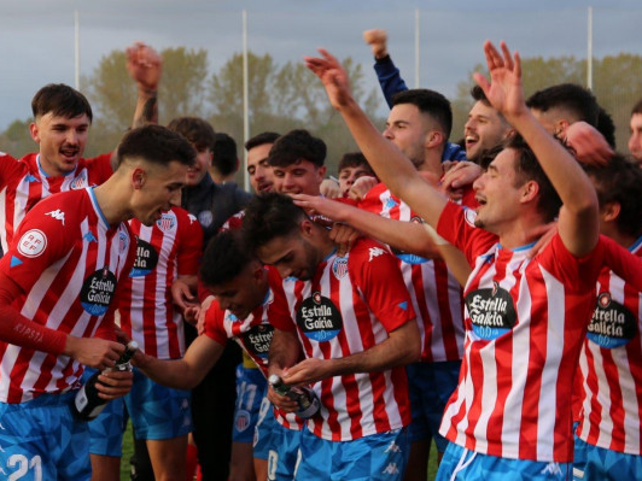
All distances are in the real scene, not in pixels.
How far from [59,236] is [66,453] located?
39.9 inches

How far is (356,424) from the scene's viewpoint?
415 centimetres

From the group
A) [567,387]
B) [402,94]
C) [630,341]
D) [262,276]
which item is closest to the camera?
[567,387]

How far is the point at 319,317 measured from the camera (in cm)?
424

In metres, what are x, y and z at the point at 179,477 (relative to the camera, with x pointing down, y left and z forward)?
(1.45, 0.87, 5.68)

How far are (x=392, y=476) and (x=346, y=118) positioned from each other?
1.59 metres

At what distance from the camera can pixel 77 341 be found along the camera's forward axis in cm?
384

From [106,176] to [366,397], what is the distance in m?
2.19

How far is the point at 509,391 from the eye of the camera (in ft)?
10.3

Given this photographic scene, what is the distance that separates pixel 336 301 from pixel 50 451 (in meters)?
1.42

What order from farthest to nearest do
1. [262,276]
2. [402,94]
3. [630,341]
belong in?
[402,94]
[262,276]
[630,341]

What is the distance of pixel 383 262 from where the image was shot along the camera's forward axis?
13.7 ft

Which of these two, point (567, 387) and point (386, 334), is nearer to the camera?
point (567, 387)

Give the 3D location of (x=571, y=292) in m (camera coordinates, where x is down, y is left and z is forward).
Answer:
(0.17, -0.82, 3.05)

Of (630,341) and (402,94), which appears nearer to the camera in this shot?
(630,341)

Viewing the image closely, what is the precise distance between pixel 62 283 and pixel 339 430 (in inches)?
54.6

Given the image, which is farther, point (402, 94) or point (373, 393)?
point (402, 94)

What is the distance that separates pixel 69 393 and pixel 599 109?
3.01 meters

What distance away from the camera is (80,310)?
13.5 ft

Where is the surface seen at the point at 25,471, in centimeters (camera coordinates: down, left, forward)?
(99, 126, 397)

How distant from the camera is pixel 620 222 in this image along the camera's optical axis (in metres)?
3.69

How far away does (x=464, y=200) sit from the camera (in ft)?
15.6

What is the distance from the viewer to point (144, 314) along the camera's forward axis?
228 inches
